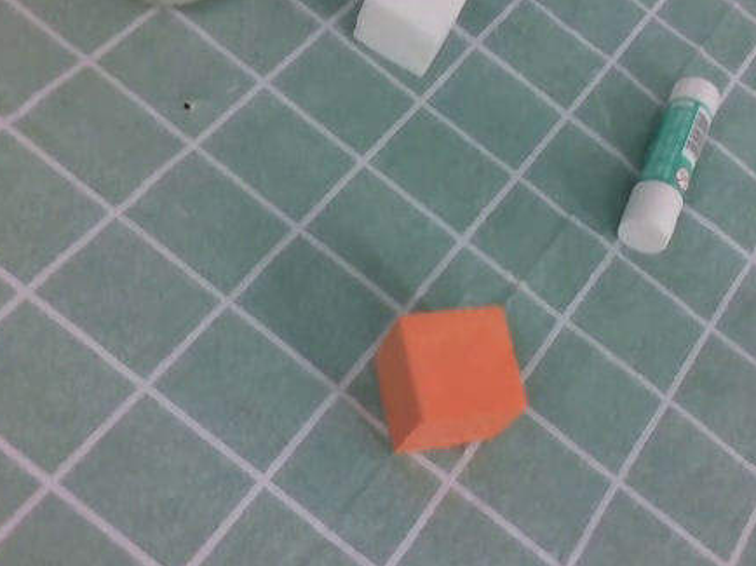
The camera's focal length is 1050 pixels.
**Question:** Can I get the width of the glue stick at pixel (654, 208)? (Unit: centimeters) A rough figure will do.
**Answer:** 2

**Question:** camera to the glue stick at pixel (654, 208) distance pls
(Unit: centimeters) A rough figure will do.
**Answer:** 41

